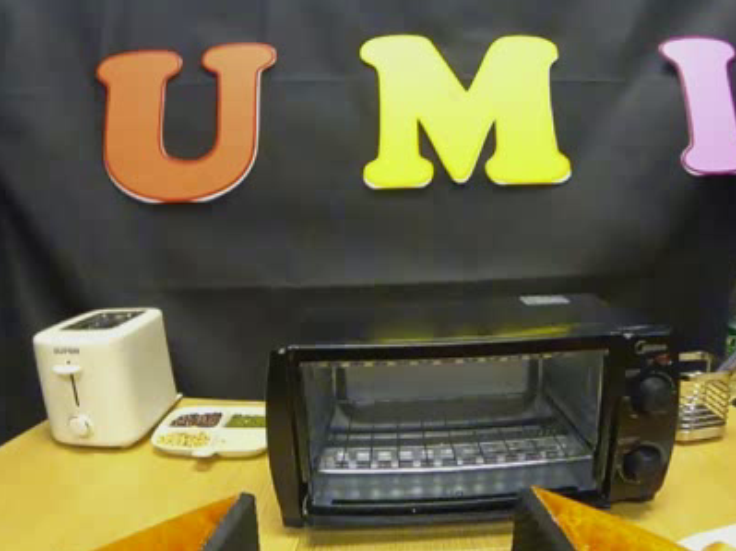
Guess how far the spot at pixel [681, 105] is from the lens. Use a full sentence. Measured from the camera, the spot at pixel [681, 105] is 84.4 centimeters away.
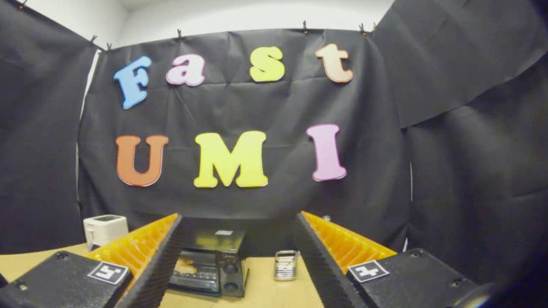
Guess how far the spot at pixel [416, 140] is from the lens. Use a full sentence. Measured from the camera, the spot at pixel [416, 140] is 91.0 centimeters away.
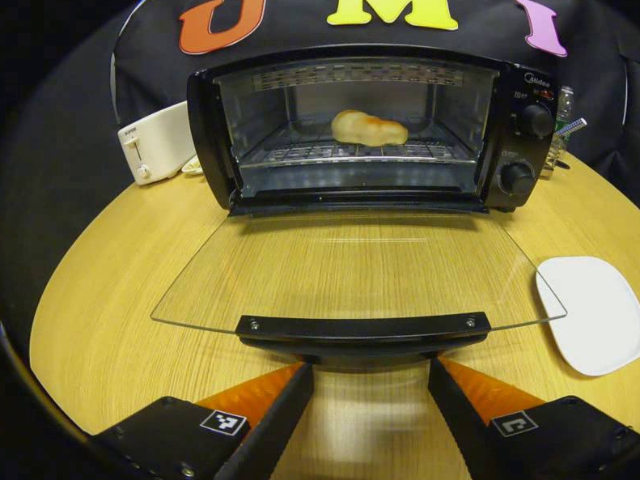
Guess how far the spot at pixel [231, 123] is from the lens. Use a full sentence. Measured from the camera, the spot at pixel [231, 123] is 21.9 centimeters away.
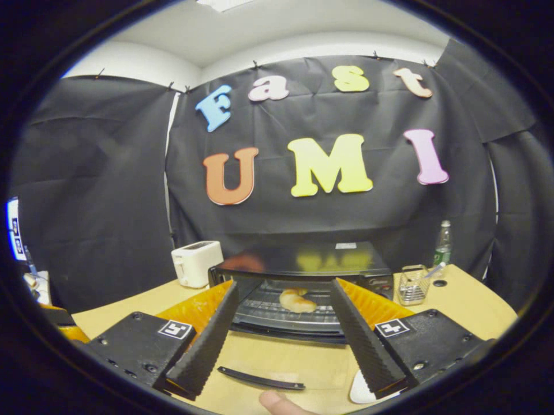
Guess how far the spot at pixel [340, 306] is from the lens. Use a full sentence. Measured from the camera, the spot at pixel [340, 306] is 11.4 centimeters away.
